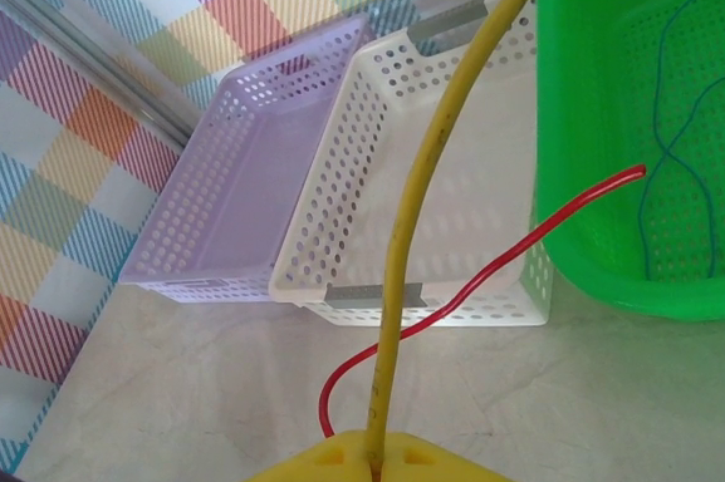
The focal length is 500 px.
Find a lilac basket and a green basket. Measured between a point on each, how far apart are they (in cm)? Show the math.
Lilac basket: at (207, 246), depth ~ 64.2 cm
Green basket: at (708, 200), depth ~ 31.6 cm
Offset in the image plane ~ 42.8 cm
Depth offset = 64.2 - 31.6 = 32.6 cm
Straight-line distance = sqrt(offset in the image plane**2 + depth offset**2) = sqrt(42.8**2 + 32.6**2) = 53.8 cm
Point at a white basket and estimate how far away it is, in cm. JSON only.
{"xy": [479, 203], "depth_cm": 42.6}
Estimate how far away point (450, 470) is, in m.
0.075
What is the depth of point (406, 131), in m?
0.531
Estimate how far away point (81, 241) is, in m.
0.763
